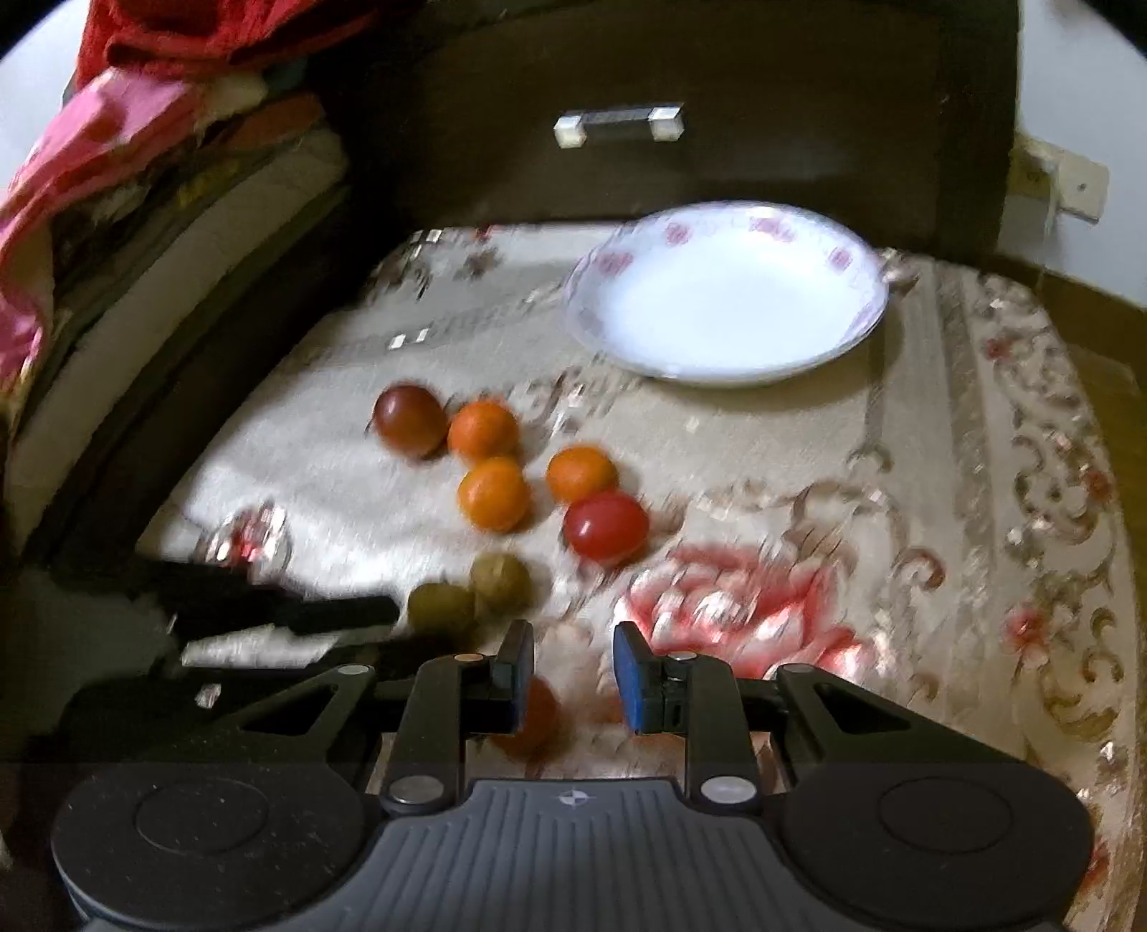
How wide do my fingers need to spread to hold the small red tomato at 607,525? 1.3 inches
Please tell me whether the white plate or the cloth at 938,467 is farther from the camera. The white plate
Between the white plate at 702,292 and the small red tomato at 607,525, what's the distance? 7.0 inches
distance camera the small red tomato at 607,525 7.9 inches
